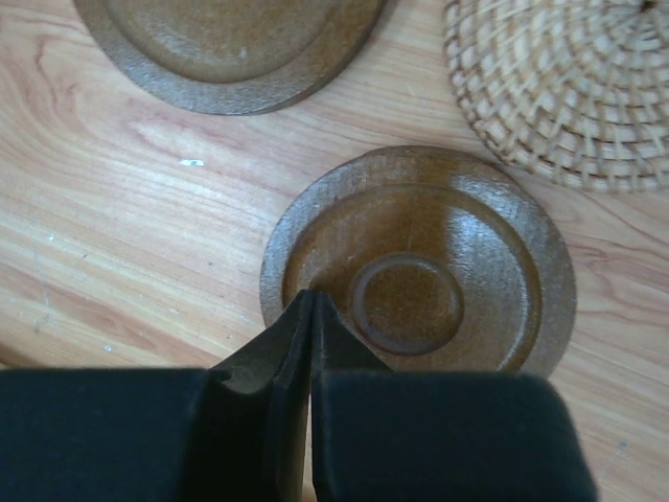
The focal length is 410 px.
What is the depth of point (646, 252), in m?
0.132
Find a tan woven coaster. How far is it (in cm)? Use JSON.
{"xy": [560, 81], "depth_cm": 11.8}
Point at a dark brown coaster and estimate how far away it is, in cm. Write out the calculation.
Pixel: (442, 264)
Edges: (266, 253), (571, 264)
Size in the image = √((571 - 266)² + (264 - 253)²) = 305 px
Real size ≈ 10.5 cm
Distance = focal length · real size / size in the image = 410 · 10.5 / 305 = 14.1 cm
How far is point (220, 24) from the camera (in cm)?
12.8
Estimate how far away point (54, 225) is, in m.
0.176
